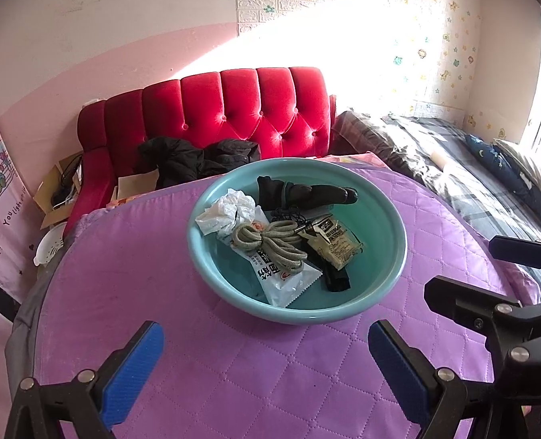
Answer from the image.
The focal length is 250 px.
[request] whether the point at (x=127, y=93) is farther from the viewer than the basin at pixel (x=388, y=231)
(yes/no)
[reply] Yes.
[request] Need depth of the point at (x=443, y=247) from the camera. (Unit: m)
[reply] 0.365 m.
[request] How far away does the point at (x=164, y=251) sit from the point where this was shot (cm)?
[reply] 36.8 cm.
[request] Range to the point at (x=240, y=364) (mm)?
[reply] 251 mm.
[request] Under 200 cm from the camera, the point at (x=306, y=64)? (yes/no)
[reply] Yes.
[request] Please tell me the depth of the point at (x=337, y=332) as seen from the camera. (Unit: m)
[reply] 0.279 m.
